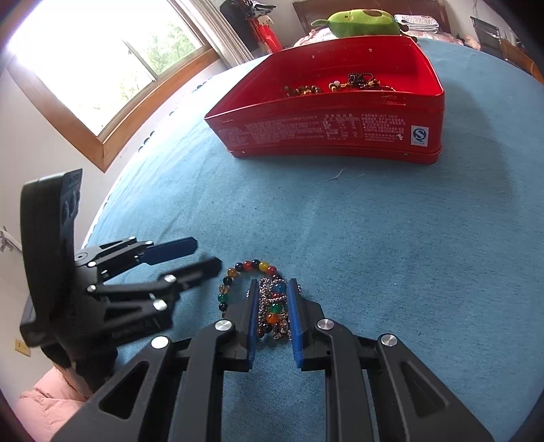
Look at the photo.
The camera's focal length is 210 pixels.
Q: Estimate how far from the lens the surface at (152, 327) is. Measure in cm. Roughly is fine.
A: It's 10 cm away.
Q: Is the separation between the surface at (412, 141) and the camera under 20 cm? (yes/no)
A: yes
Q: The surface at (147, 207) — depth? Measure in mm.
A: It's 309 mm away.
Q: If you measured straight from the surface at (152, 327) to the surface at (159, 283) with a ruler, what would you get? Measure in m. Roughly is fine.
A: Around 0.03 m.
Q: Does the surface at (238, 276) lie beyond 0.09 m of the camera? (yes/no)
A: yes
